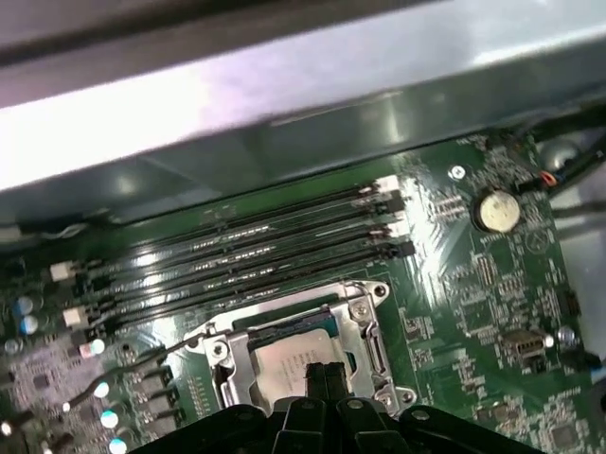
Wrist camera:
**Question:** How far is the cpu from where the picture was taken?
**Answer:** Its depth is about 0.176 m.

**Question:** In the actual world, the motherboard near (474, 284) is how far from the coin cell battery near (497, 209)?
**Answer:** They're about 0.039 m apart.

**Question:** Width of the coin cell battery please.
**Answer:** Maybe 0.024 m.

